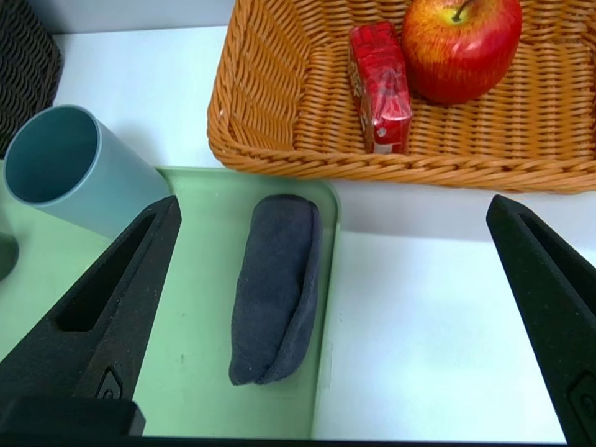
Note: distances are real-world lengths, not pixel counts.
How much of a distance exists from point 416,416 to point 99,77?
43.1 centimetres

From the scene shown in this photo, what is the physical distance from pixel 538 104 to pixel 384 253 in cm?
16.2

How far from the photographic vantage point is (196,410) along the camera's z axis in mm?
287

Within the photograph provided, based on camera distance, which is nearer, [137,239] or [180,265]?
[137,239]

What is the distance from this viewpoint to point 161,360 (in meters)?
0.305

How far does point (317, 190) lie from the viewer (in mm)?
326

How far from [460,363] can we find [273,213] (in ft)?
0.531

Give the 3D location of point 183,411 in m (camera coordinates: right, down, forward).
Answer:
(-0.083, 0.136, 0.289)

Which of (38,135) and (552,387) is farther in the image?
(38,135)

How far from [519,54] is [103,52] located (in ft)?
1.332

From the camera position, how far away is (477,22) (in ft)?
0.845

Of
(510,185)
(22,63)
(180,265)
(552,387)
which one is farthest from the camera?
(22,63)

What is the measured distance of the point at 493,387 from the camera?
262mm

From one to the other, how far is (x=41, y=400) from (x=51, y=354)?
0.038 ft

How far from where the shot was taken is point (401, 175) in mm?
227

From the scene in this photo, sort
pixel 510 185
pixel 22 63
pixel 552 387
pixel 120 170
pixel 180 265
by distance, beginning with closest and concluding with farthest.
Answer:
pixel 552 387
pixel 510 185
pixel 120 170
pixel 180 265
pixel 22 63

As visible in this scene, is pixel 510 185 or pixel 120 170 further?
pixel 120 170

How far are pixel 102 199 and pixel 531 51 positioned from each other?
340mm

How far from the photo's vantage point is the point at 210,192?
1.147ft

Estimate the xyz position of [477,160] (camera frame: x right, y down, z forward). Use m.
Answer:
(0.098, -0.034, 0.220)

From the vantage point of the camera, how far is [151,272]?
0.103m

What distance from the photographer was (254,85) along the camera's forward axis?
298mm

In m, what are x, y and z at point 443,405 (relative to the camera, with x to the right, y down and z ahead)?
(0.095, 0.119, 0.262)
